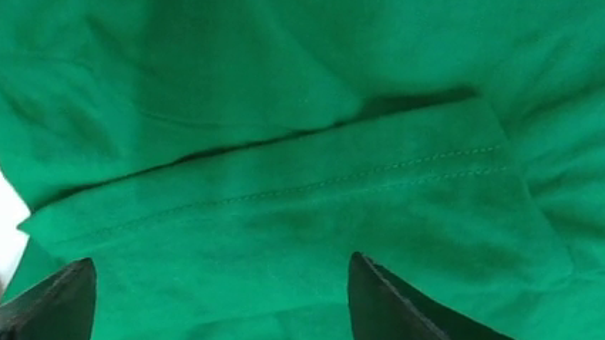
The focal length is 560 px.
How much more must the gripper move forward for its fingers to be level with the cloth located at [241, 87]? approx. 60mm
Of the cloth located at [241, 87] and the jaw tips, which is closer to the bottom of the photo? the jaw tips
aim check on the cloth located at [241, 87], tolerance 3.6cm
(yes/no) yes
